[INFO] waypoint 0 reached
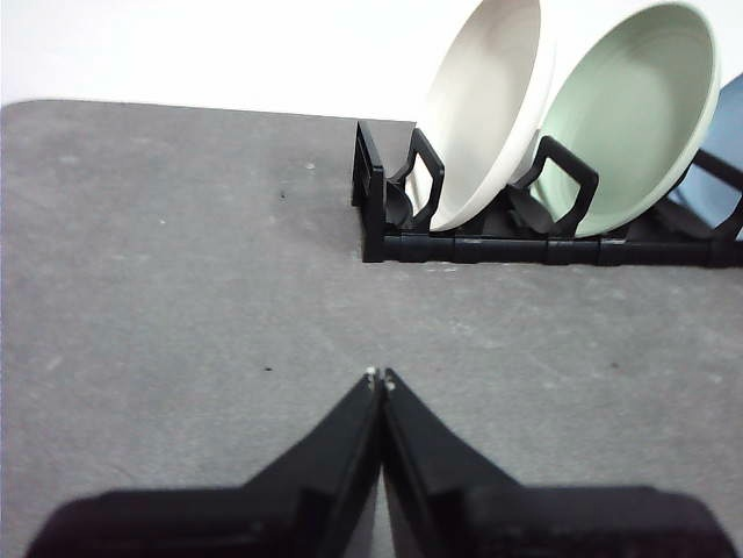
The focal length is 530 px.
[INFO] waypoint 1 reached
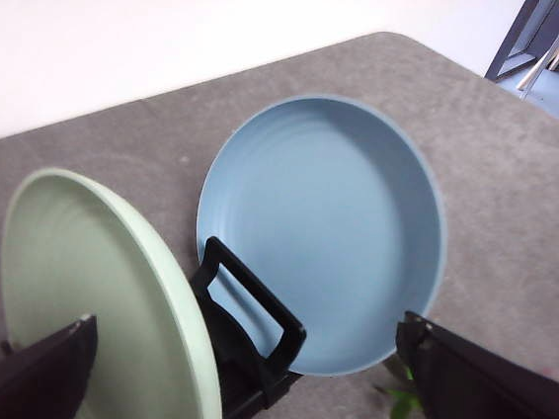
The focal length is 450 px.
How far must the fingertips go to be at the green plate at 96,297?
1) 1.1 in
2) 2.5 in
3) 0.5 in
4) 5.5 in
4
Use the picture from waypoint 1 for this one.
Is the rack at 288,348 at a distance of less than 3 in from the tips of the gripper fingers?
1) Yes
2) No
2
